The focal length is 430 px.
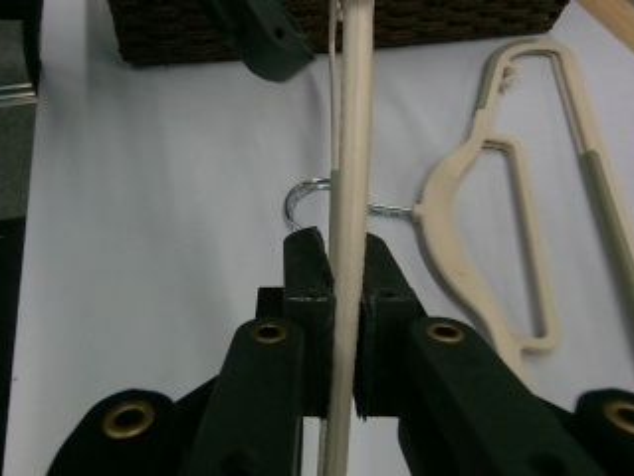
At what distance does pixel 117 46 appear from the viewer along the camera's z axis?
341mm

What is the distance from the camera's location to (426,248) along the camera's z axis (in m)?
0.259

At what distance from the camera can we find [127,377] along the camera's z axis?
7.88 inches

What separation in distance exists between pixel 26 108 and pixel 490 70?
4.312 feet

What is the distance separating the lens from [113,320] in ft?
0.706

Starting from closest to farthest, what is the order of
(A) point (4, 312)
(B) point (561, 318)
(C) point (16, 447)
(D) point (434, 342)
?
(D) point (434, 342), (C) point (16, 447), (B) point (561, 318), (A) point (4, 312)

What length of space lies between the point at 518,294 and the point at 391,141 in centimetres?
13.0

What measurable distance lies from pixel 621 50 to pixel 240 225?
1.252 feet

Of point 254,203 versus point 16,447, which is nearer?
point 16,447

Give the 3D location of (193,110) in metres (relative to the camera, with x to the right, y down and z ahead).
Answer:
(-0.090, -0.092, 0.306)

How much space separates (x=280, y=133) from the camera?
30.1 cm

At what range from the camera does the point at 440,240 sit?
257mm

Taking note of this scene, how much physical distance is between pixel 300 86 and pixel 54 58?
0.196m

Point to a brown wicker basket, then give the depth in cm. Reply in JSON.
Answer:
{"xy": [426, 24], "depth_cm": 35.5}

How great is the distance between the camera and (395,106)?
32.8 centimetres

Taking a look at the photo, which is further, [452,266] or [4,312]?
[4,312]

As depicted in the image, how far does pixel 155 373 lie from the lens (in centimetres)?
20.3

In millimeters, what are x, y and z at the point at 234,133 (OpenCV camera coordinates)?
(-57, -72, 297)
